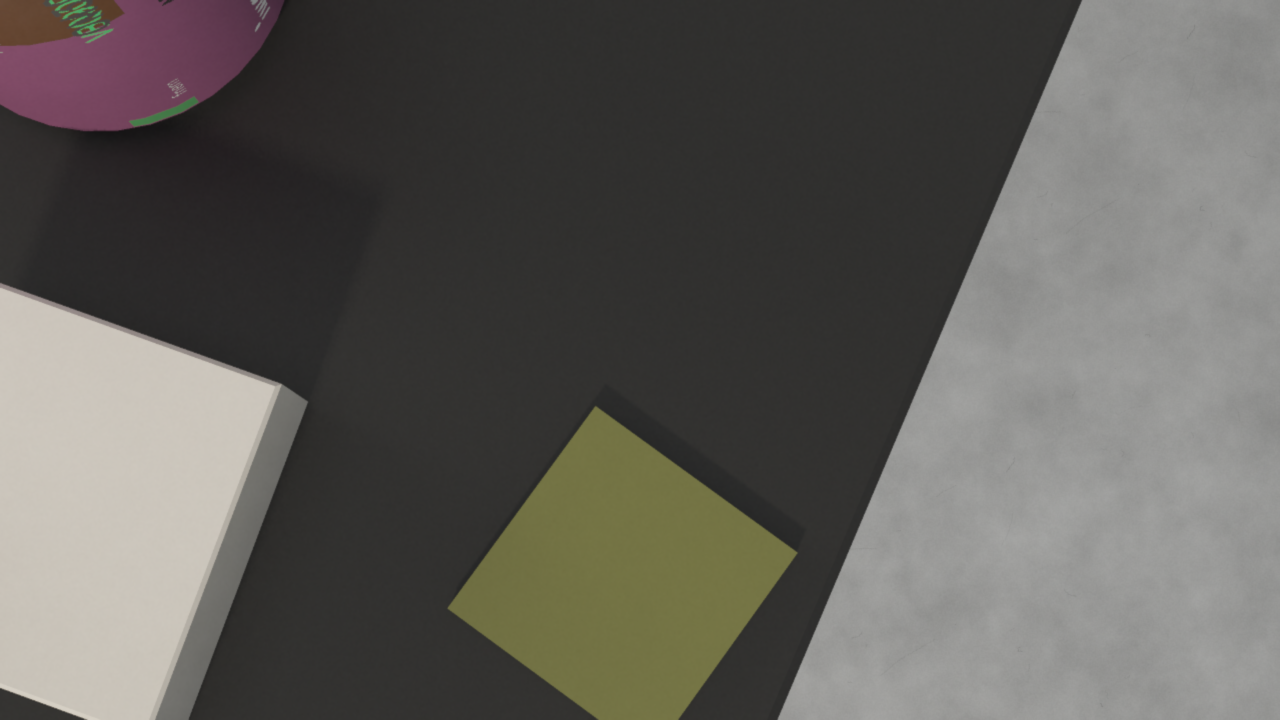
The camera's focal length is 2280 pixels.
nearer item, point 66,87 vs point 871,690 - Point 66,87.
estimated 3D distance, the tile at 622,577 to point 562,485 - 2.1 cm.
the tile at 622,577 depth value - 42.7 cm.
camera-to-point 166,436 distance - 39.9 cm.
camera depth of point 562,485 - 42.8 cm.
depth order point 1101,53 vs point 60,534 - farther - Point 1101,53.
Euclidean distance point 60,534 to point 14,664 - 2.4 cm.
